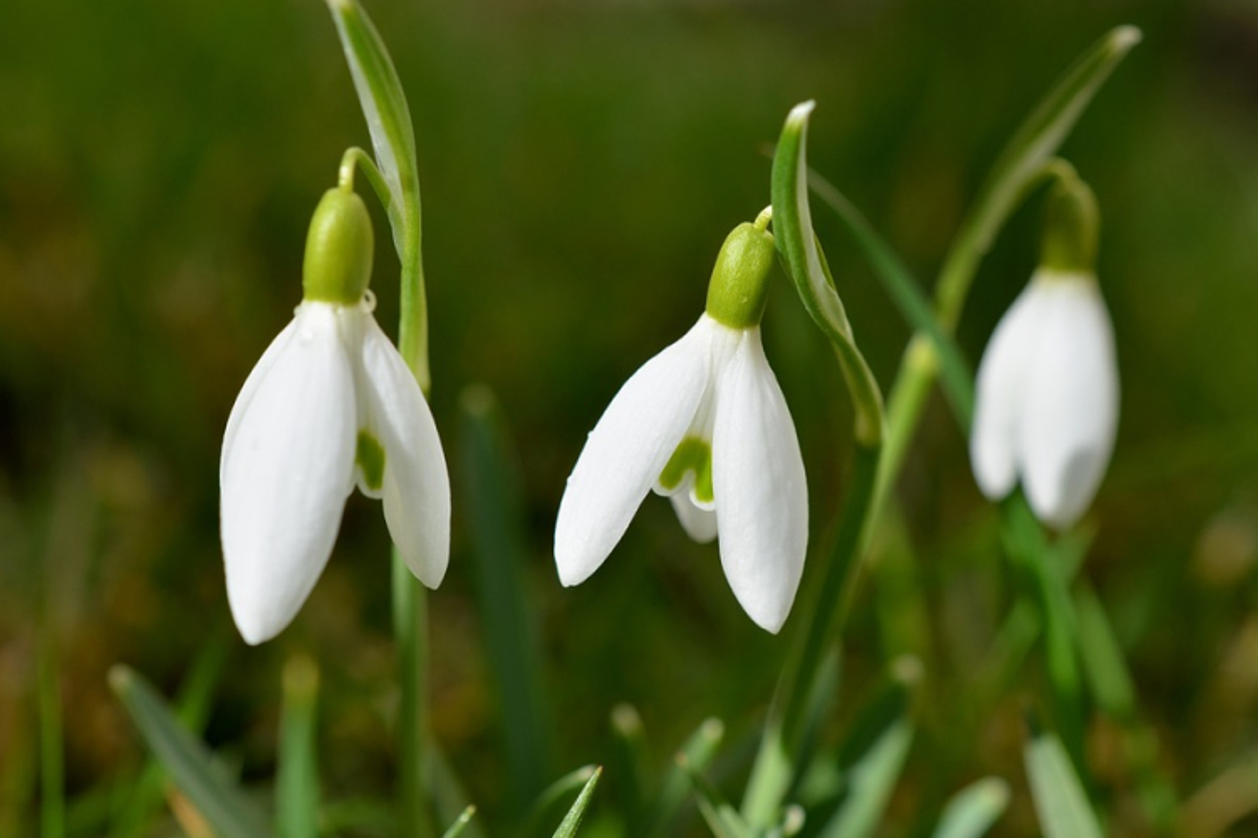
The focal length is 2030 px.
(1) Planning a pinch grasp on the blade of grass at 504,587: how wide is it?
Solution: around 0.4 centimetres
(2) How far is the blade of grass at 504,587 away from the green bud tip at 337,250?
Solution: around 5.6 centimetres
(3) Okay, the green bud tip at 337,250 versus the blade of grass at 504,587: which one's closer to the camera?
Solution: the green bud tip
